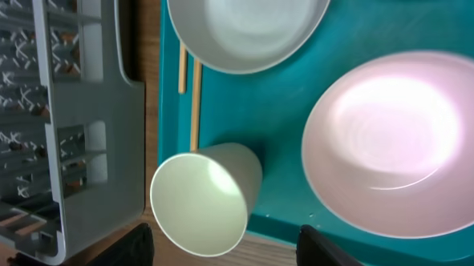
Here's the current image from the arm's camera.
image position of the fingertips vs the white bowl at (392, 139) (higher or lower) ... lower
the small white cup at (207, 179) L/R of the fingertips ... left
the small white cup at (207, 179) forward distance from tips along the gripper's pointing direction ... 13.6cm
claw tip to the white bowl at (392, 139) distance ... 17.1cm
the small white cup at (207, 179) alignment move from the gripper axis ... left: 1.6cm; down: 6.1cm
